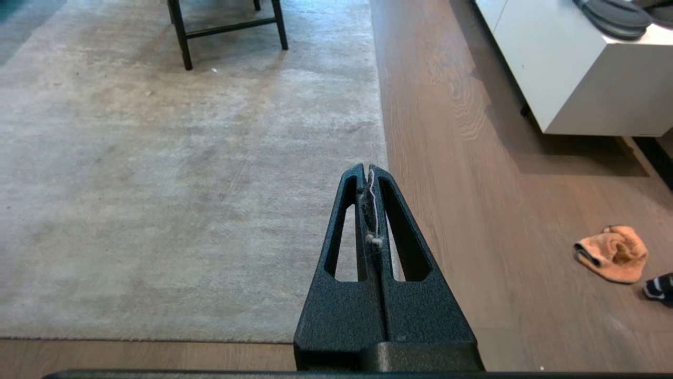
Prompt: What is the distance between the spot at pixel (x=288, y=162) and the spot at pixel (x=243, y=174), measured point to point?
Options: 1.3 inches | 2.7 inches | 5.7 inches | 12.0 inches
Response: 5.7 inches

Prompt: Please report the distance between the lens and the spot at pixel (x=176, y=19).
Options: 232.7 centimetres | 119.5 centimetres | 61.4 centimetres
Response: 119.5 centimetres

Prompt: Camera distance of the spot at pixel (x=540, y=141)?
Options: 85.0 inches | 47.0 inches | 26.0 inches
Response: 47.0 inches

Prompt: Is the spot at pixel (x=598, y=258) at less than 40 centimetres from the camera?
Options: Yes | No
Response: No

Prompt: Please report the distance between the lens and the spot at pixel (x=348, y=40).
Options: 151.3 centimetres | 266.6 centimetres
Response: 151.3 centimetres

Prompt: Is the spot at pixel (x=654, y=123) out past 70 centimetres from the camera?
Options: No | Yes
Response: Yes

